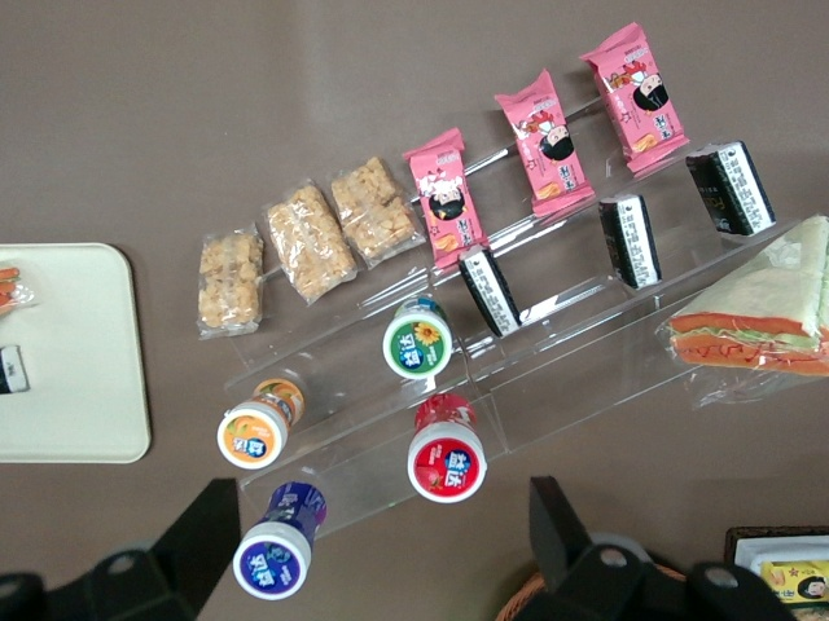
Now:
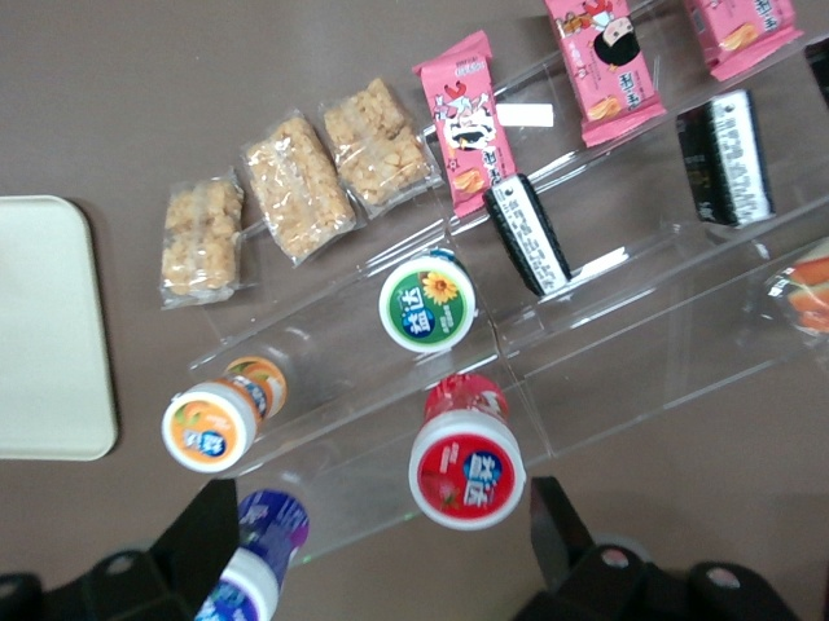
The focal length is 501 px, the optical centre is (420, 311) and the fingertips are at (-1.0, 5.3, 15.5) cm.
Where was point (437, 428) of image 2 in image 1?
[426, 435]
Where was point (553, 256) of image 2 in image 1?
[508, 309]
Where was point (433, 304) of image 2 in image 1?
[422, 345]
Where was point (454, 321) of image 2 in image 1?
[437, 357]
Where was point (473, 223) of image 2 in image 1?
[449, 276]
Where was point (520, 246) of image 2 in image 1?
[484, 301]
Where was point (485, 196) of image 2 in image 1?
[459, 260]
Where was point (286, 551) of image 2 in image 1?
[313, 526]
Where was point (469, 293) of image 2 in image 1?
[448, 336]
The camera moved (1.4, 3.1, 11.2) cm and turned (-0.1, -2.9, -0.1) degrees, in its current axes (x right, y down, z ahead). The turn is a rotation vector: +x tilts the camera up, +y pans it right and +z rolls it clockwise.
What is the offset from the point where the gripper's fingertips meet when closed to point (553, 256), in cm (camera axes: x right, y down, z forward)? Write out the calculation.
Same point in image 1: (508, 309)
Lens distortion: small
Without the rotation = (508, 309) rotated by (0.1, 2.9, 0.1) degrees = (534, 308)
Parallax in y = 308 − 256 = 52 px
Pixels from centre = 308 − 311 = -3 px
Depth = (focal length × move down − pixels from centre × move ahead) ÷ parallax = (501 × 3.1 − (-3) × 11.2) ÷ 52 = (1553.1 − (-33.6)) ÷ 52 = 1586.7 ÷ 52 = 30.5 cm
Right of the camera = (x − centre x) × depth ÷ focal length = (553 − 420) × 30.5 ÷ 501 = 8.1 cm
Down from the camera = (y − centre y) × depth ÷ focal length = (256 − 311) × 30.5 ÷ 501 = -3.3 cm
From the fingertips = (right, down, depth) − fingertips = (8.1, -3.3, 30.5) − (-1.0, 5.3, 15.5) = (9.1, -8.6, 15.0) cm
Between the fingers? no
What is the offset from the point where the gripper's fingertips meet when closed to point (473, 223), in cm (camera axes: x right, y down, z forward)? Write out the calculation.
Same point in image 1: (449, 276)
Lens distortion: small
Without the rotation = (449, 276) rotated by (0.1, 2.9, 0.1) degrees = (475, 275)
Parallax in y = 275 − 223 = 52 px
Pixels from centre = 275 − 311 = -36 px
Depth = (focal length × move down − pixels from centre × move ahead) ÷ parallax = (501 × 3.1 − (-36) × 11.2) ÷ 52 = (1553.1 − (-403.2)) ÷ 52 = 1956.3 ÷ 52 = 37.6 cm
Right of the camera = (x − centre x) × depth ÷ focal length = (473 − 420) × 37.6 ÷ 501 = 4.0 cm
Down from the camera = (y − centre y) × depth ÷ focal length = (223 − 311) × 37.6 ÷ 501 = -6.6 cm
From the fingertips = (right, down, depth) − fingertips = (4.0, -6.6, 37.6) − (-1.0, 5.3, 15.5) = (5.0, -11.9, 22.1) cm
Between the fingers? no
